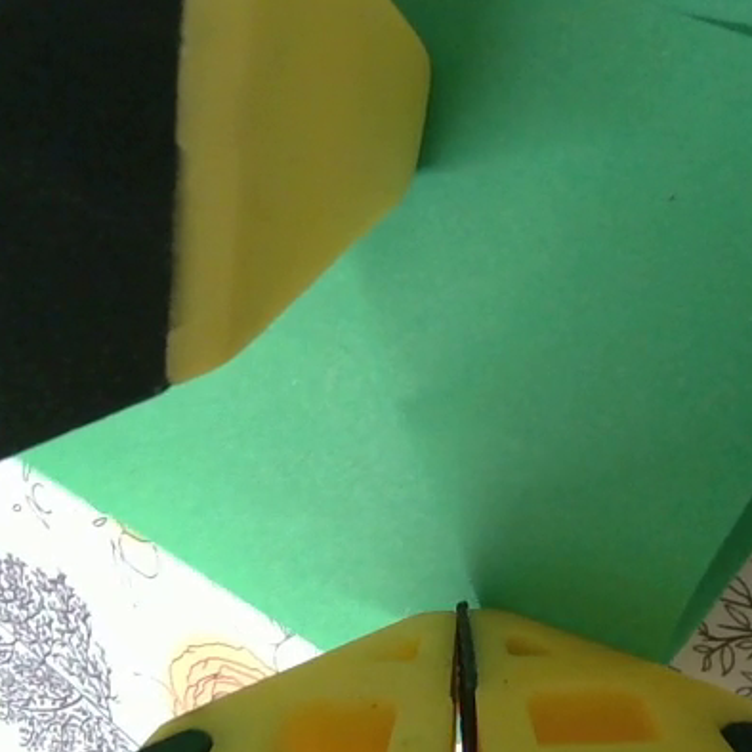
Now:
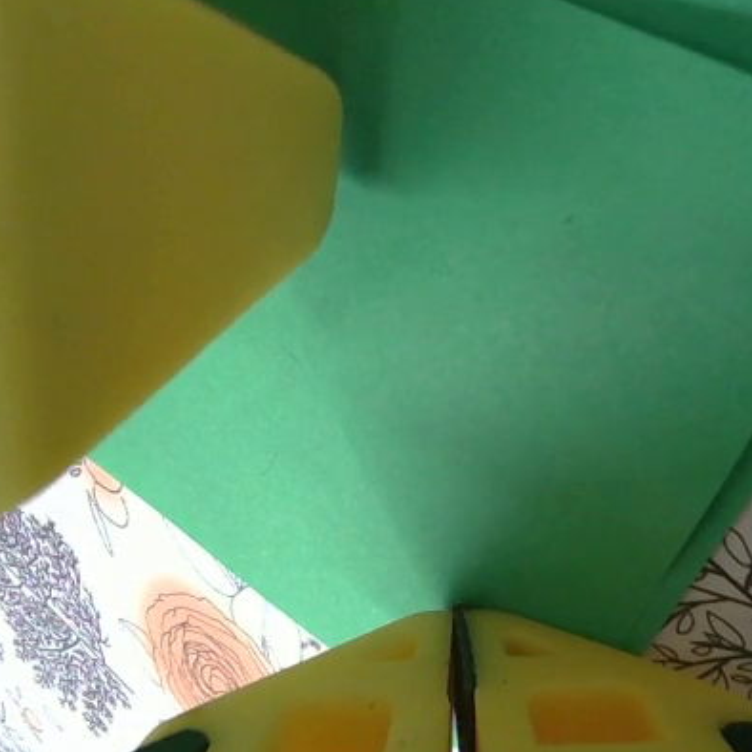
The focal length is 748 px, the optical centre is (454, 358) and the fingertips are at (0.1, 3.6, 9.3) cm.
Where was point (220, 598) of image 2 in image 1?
[263, 647]
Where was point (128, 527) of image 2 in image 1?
[158, 578]
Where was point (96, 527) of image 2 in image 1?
[119, 578]
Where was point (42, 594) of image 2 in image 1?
[41, 651]
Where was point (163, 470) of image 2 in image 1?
[198, 509]
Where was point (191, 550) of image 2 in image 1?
[228, 601]
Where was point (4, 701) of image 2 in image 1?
out of view
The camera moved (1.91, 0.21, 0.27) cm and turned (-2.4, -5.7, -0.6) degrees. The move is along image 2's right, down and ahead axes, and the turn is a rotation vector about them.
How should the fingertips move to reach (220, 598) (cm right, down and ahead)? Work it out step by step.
In image 1: (263, 647)
Lens distortion: small
Corrected for the turn = (263, 647) rotated by (2.4, 5.7, 0.6) degrees = (340, 605)
Disparity in x = 340 - 220 = 120 px
Pixels from centre = 340 - 454 = -114 px
Depth = (focal length * move right - pixels from centre * move ahead) / disparity = (748 * 1.91 - (-114) * 0.27) / 120 = (1428.68 - (-30.78)) / 120 = 1459.46 / 120 = 12.2 cm
Right of the camera = (x - centre x) * depth / focal length = (220 - 454) * 12.2 / 748 = -3.8 cm
Down from the camera = (y - centre y) * depth / focal length = (598 - 358) * 12.2 / 748 = 3.9 cm
From the fingertips = (right, down, depth) - fingertips = (-3.8, 3.9, 12.2) - (0.1, 3.6, 9.3) = (-3.9, 0.3, 2.9) cm
Between the fingers? no
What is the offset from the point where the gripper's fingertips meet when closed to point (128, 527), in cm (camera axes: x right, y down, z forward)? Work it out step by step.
In image 1: (158, 578)
Lens distortion: small
Corrected for the turn = (158, 578) rotated by (2.4, 5.7, 0.6) degrees = (242, 535)
Disparity in x = 242 - 128 = 114 px
Pixels from centre = 242 - 454 = -212 px
Depth = (focal length * move right - pixels from centre * move ahead) / disparity = (748 * 1.91 - (-212) * 0.27) / 114 = (1428.68 - (-57.24)) / 114 = 1485.92 / 114 = 13.0 cm
Right of the camera = (x - centre x) * depth / focal length = (128 - 454) * 13.0 / 748 = -5.7 cm
Down from the camera = (y - centre y) * depth / focal length = (527 - 358) * 13.0 / 748 = 2.9 cm
From the fingertips = (right, down, depth) - fingertips = (-5.7, 2.9, 13.0) - (0.1, 3.6, 9.3) = (-5.8, -0.7, 3.7) cm
Between the fingers? no
